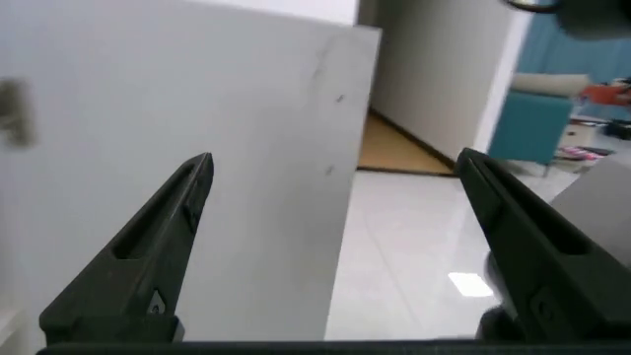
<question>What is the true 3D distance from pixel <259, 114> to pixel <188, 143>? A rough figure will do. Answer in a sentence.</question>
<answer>I'd say 0.08 meters.</answer>
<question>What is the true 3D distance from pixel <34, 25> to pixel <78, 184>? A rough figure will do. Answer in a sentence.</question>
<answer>I'd say 0.14 meters.</answer>
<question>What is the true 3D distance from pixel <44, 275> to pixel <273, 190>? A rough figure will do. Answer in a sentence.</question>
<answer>I'd say 0.26 meters.</answer>
